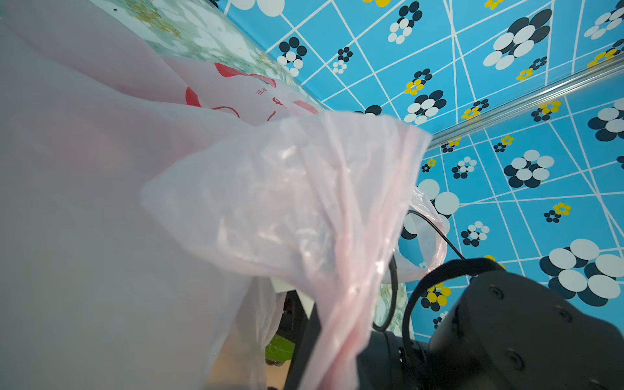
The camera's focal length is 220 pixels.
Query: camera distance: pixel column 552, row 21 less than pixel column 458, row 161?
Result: yes
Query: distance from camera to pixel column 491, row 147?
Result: about 72.8cm
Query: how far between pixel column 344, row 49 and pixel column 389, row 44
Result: about 10.9cm
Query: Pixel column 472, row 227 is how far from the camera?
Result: about 70.1cm
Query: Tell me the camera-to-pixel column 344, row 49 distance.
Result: about 53.5cm
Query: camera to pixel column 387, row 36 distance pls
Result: about 51.5cm
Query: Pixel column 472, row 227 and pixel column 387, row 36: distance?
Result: about 59.0cm
